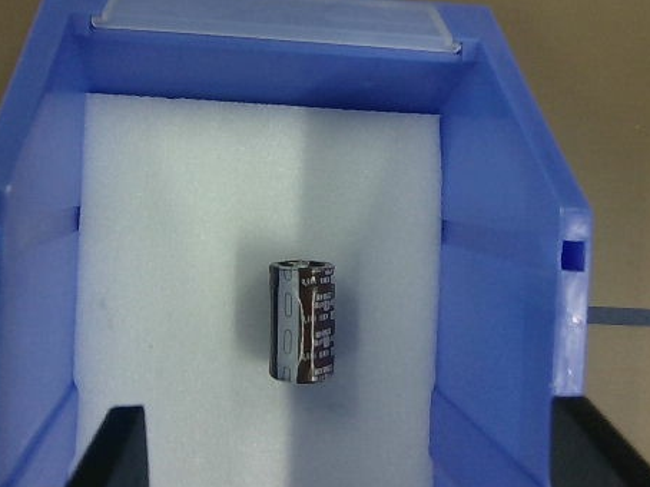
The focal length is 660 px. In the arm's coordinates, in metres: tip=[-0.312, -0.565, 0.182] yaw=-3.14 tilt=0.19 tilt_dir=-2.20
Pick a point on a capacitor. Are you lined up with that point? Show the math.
Capacitor: pixel (301, 285)
Where the gripper would land: (286, 319)
Error right in the image ≈ 0.006 m
Error up in the image ≈ 0.015 m
Image right, in the arm's axes = (cos(yaw), sin(yaw)) = (cos(-3.14), sin(-3.14)) = (-1.000, -0.002)
Image up, in the arm's axes = (-sin(yaw), cos(yaw)) = (0.002, -1.000)
Move = error right * image right + error up * image up = 0.006 * (-1.000, -0.002) + 0.015 * (0.002, -1.000) = (-0.006, -0.015) m
New position = tip + move = (-0.312, -0.565) + (-0.006, -0.015) = (-0.318, -0.580) m
Distance to move = sqrt((-0.006)^2 + (-0.015)^2) = 0.016 m
Lined up (within 0.02 m)? 0.016 < 0.02, so yes
